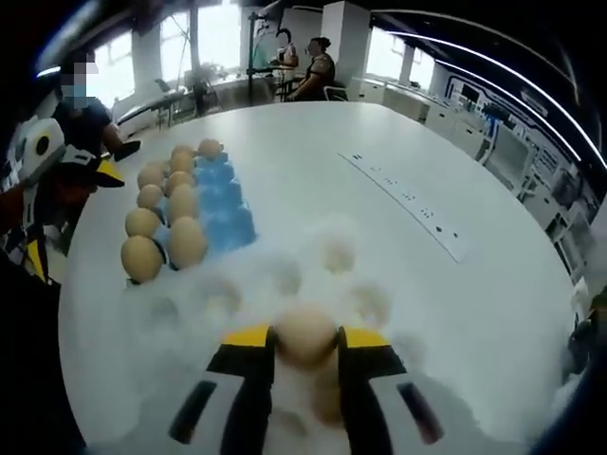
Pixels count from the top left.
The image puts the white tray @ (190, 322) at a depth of 120 mm.
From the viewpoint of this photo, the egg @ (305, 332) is 102 mm away.
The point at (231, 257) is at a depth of 160 mm.
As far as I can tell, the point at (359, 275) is 160 mm from the camera.
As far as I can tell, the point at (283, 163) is 322 mm from the camera.
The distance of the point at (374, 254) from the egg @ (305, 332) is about 102 mm.
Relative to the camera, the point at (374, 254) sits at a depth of 175 mm.
